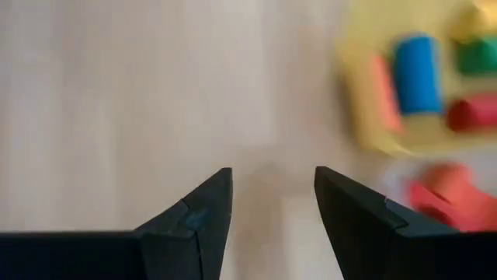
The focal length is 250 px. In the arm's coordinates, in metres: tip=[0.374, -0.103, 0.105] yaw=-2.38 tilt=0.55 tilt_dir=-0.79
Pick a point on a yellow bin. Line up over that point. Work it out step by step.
Yellow bin: at (382, 19)
Spot straight below the gripper: (263, 188)
Offset right in the image ≈ 0.110 m
Offset up in the image ≈ 0.150 m
Image right, in the arm's axes = (cos(yaw), sin(yaw)) = (cos(-2.38), sin(-2.38)) = (-0.724, -0.690)
Image up, in the arm's axes = (-sin(yaw), cos(yaw)) = (0.690, -0.724)
Move = offset right × image right + offset up × image up = 0.110 × (-0.724, -0.690) + 0.150 × (0.690, -0.724) = (0.024, -0.184) m
New position = tip + move = (0.374, -0.103) + (0.024, -0.184) = (0.398, -0.287) m
Distance to move = √(0.024² + (-0.184)²) = 0.186 m
Lined up already (within 0.02 m)? 0.186 ≥ 0.02, so no
